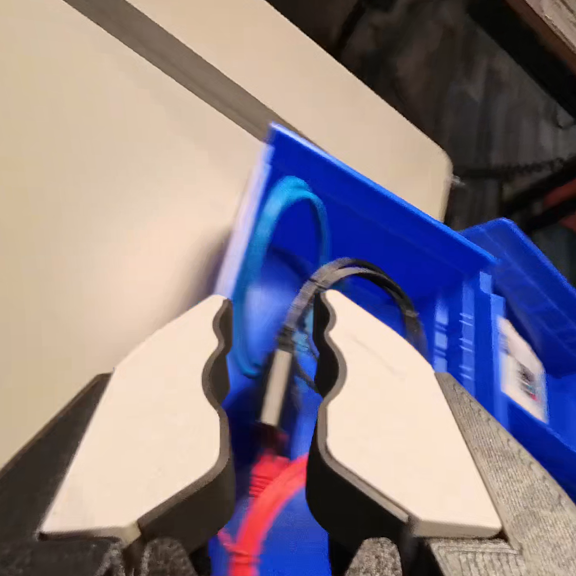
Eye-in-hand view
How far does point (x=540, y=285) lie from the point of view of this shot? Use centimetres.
Looks like 49.2 centimetres.

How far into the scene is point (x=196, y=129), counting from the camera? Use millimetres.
Close to 381 millimetres.

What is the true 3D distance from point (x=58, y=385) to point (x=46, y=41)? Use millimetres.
roughly 273 millimetres

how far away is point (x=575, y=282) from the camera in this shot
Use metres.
Roughly 2.446 metres.

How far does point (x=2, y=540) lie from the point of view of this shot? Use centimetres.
Around 5.7 centimetres.

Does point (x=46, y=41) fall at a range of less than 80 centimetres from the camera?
Yes

